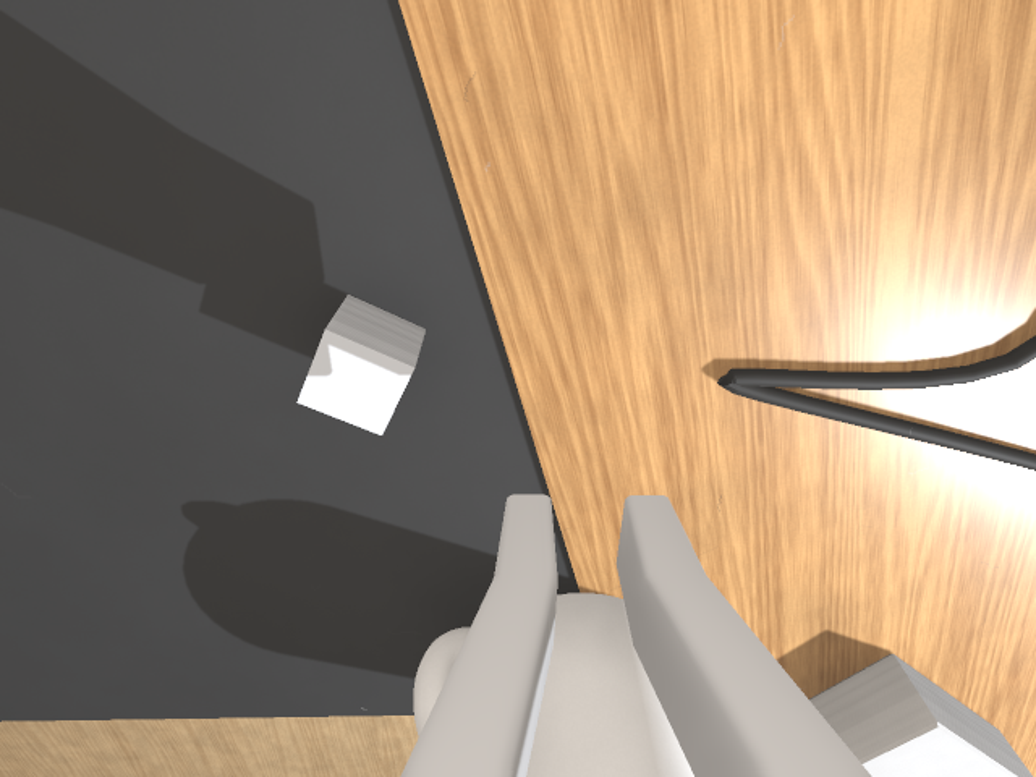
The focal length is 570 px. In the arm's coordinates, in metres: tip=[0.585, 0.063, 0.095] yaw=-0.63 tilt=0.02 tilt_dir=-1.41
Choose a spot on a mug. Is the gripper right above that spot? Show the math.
Mug: pixel (581, 698)
Spot straight below the gripper: (561, 389)
Offset right in the image ≈ 0.008 m
Offset up in the image ≈ -0.091 m
Image right, in the arm's axes = (cos(yaw), sin(yaw)) = (cos(-0.63), sin(-0.63)) = (0.808, -0.589)
Image up, in the arm's axes = (-sin(yaw), cos(yaw)) = (0.589, 0.808)
Move = offset right × image right + offset up × image up = 0.008 × (0.808, -0.589) + (-0.091) × (0.589, 0.808) = (-0.047, -0.078) m
Goal = tip + move = (0.585, 0.063) + (-0.047, -0.078) = (0.538, -0.015) m
Length of the move = √((-0.047)² + (-0.078)²) = 0.091 m
Lined up (within 0.02 m)? 0.091 ≥ 0.02, so no
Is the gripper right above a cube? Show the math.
Cube: pixel (361, 365)
Spot straight below the gripper: (561, 389)
Offset right in the image ≈ -0.053 m
Offset up in the image ≈ 0.020 m
Image right, in the arm's axes = (cos(yaw), sin(yaw)) = (cos(-0.63), sin(-0.63)) = (0.808, -0.589)
Image up, in the arm's axes = (-sin(yaw), cos(yaw)) = (0.589, 0.808)
Move = offset right × image right + offset up × image up = -0.053 × (0.808, -0.589) + 0.020 × (0.589, 0.808) = (-0.031, 0.047) m
Goal = tip + move = (0.585, 0.063) + (-0.031, 0.047) = (0.554, 0.110) m
Length of the move = √((-0.031)² + 0.047²) = 0.056 m
Lined up (within 0.02 m)? 0.056 ≥ 0.02, so no
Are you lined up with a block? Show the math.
Block: pixel (913, 726)
Spot straight below the gripper: (561, 389)
Offset right in the image ≈ 0.141 m
Offset up in the image ≈ -0.134 m
Image right, in the arm's axes = (cos(yaw), sin(yaw)) = (cos(-0.63), sin(-0.63)) = (0.808, -0.589)
Image up, in the arm's axes = (-sin(yaw), cos(yaw)) = (0.589, 0.808)
Move = offset right × image right + offset up × image up = 0.141 × (0.808, -0.589) + (-0.134) × (0.589, 0.808) = (0.035, -0.191) m
Goal = tip + move = (0.585, 0.063) + (0.035, -0.191) = (0.620, -0.128) m
Length of the move = √(0.035² + (-0.191)²) = 0.194 m
Lined up (within 0.02 m)? 0.194 ≥ 0.02, so no
